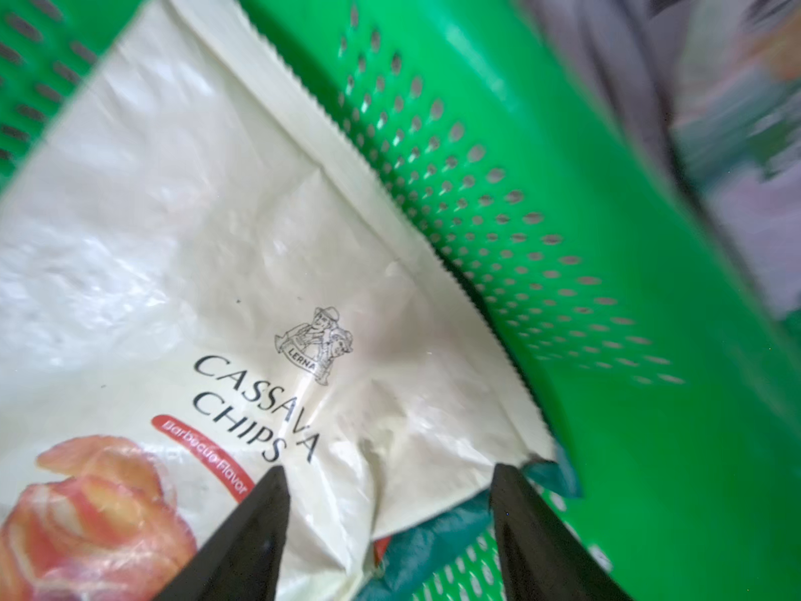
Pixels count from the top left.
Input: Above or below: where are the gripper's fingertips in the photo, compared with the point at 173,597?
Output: In the photo, the gripper's fingertips are above the point at 173,597.
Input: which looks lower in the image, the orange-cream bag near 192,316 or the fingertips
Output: The fingertips are lower in the image.
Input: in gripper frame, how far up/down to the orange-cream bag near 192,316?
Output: Go 3 centimeters up.
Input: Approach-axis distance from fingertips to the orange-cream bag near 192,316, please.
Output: Still 3 centimeters.
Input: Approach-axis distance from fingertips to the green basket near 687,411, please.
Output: Still 1 centimeter.
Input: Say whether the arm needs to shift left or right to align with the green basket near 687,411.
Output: Right, no doubt.
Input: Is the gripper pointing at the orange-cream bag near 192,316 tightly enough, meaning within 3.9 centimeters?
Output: no
